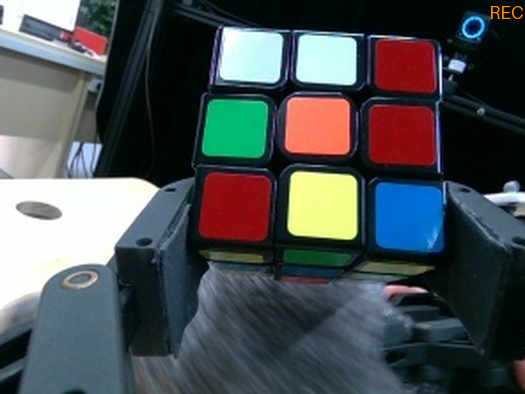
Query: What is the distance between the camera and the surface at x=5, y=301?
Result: 30.4 cm, roughly.
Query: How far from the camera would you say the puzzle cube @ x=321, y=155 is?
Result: I'd estimate 8.6 cm.
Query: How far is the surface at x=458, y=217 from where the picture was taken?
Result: It's about 8.0 cm away.
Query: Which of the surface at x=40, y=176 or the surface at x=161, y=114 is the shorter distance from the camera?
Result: The surface at x=161, y=114 is nearer.
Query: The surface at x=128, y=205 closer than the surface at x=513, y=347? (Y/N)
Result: N
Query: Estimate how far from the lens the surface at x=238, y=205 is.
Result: Estimated at 8.6 cm.
